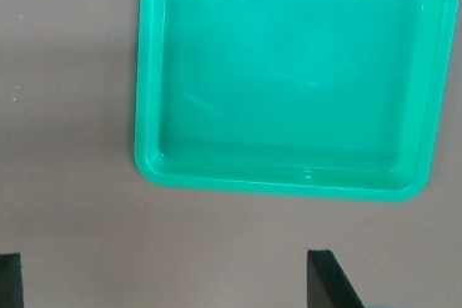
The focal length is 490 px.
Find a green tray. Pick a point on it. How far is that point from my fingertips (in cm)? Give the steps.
Where the fingertips would meet: at (164, 260), depth ≈ 16.4 cm
Green tray: at (156, 157), depth ≈ 56.0 cm
Forward = object depth − fingertip depth = 56.0 − 16.4 = 39.6 cm
Right of the fingertips ≈ -3.5 cm
Down from the fingertips ≈ 2.5 cm
Distance = √(forward² + right² + down²) = √(39.6² + (-3.5)² + 2.5²) = 39.8 cm
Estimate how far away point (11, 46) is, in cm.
55.3
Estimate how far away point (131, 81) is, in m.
0.56
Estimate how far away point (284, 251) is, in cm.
59.1
